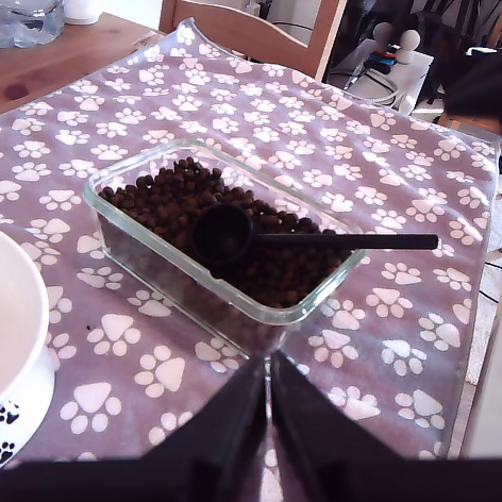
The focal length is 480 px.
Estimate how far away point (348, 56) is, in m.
1.774
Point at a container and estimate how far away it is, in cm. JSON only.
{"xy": [256, 327], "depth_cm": 29.1}
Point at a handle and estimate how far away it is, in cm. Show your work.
Location: (353, 241)
Edges: (256, 241), (438, 241)
Size in pixels = 438 - 256 = 182 px
Physical size ≈ 11.9 cm
Depth = focal length · physical size / size in pixels = 480 · 11.9 / 182 = 31.4 cm
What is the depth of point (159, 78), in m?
0.625
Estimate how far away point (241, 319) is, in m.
0.295
